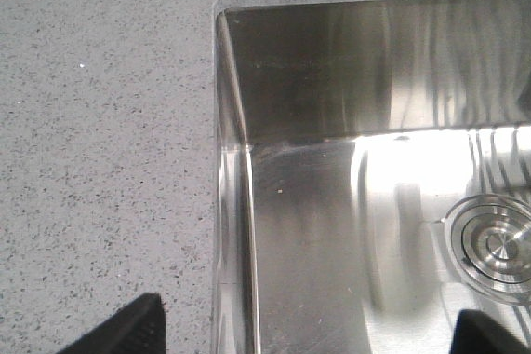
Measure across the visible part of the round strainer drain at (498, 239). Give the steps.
Actual span ≈ 12.8 cm
Opposite edges: (483, 195), (520, 304)
Span in pixels = sqrt((520 - 483)^2 + (304 - 195)^2) = 115 px
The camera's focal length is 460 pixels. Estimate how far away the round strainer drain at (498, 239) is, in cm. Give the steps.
Depth = focal length * actual span / span in pixels = 460 * 12.8 / 115 = 51.2 cm
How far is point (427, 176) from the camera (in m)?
0.550
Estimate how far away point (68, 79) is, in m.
0.353
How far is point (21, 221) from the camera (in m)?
0.288
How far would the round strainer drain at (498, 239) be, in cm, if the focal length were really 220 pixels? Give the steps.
Depth = focal length * actual span / span in pixels = 220 * 12.8 / 115 = 24.5 cm
